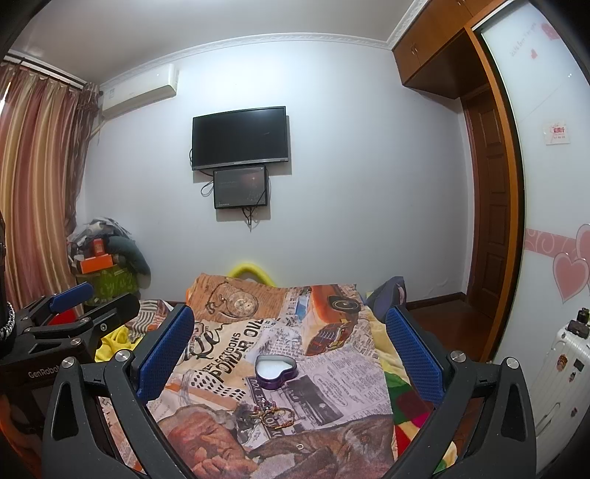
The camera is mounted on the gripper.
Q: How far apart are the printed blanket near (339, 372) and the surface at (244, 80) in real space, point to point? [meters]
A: 1.97
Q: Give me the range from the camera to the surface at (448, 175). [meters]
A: 1.61
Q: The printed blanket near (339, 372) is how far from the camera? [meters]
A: 0.46
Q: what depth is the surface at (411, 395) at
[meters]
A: 0.34
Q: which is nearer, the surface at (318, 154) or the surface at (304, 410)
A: surface at (304, 410)
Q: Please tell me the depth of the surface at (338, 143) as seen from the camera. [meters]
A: 1.58
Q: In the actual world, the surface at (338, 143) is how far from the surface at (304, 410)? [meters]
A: 1.67
